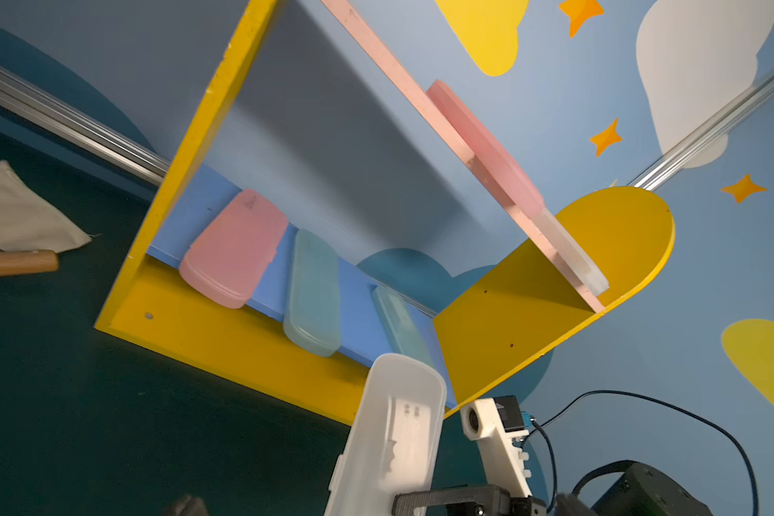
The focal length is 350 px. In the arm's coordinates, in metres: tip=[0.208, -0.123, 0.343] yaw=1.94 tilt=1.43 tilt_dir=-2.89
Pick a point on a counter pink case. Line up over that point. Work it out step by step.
Counter pink case: pixel (225, 262)
Going straight down, the gripper lands: below the picture
Offset right in the picture ~ -0.062 m
Offset up in the picture ~ 0.274 m
Picture right, in the arm's axes = (cos(yaw), sin(yaw)) = (cos(1.94), sin(1.94)) = (-0.361, 0.933)
Picture up, in the arm's axes = (-sin(yaw), cos(yaw)) = (-0.933, -0.361)
Move = offset right * picture right + offset up * picture up = -0.062 * (-0.361, 0.933) + 0.274 * (-0.933, -0.361) = (-0.233, -0.157) m
Target = tip + move = (0.208, -0.123) + (-0.233, -0.157) = (-0.025, -0.280) m
Length of the move = sqrt((-0.233)**2 + (-0.157)**2) = 0.281 m
Already lined up (within 0.02 m)? 0.281 >= 0.02, so no
